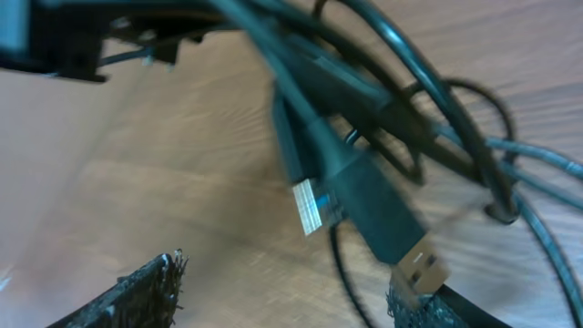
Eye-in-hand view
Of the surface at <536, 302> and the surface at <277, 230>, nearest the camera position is the surface at <536, 302>.
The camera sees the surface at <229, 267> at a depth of 329 mm.
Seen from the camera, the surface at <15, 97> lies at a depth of 683 mm.
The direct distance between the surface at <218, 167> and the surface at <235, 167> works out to 38 mm.
